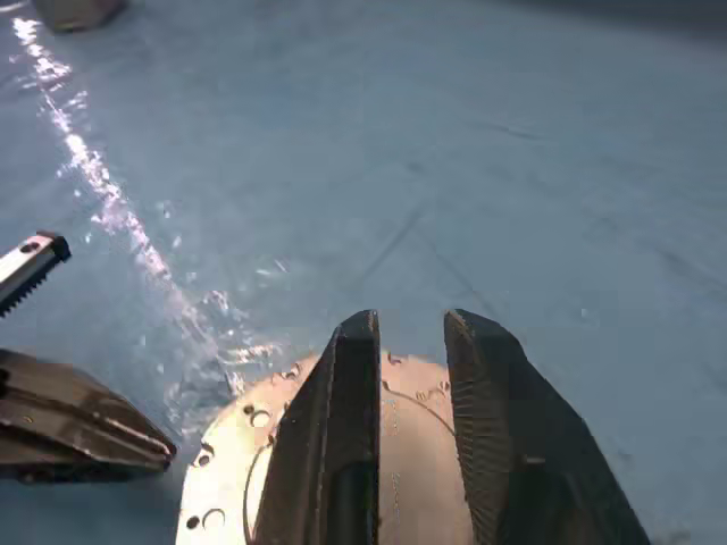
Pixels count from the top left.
Is the surface at x=139, y=326 nearer to the point the photo was taken from than the lid @ x=226, y=454? Return a boolean.
Answer: False
How far away does the surface at x=248, y=401 sit from the point where this was shot? In meters, please.
Answer: 0.134
ok so the surface at x=506, y=206 and the surface at x=533, y=316, which one is further away from the camera in this shot
Answer: surface at x=506, y=206
Work out how far the surface at x=668, y=296 is from the camera's viewpoint. In meters, please.
Answer: 0.203
So how far away from us is the surface at x=67, y=351 in this picture? In meters, please.
Answer: 0.227
Is the surface at x=502, y=309 nearer than 0.1 m to the camera or not? Return a boolean.
Answer: False
How distant is the lid @ x=226, y=454 from the surface at x=533, y=316? In meters, please.
Answer: 0.147
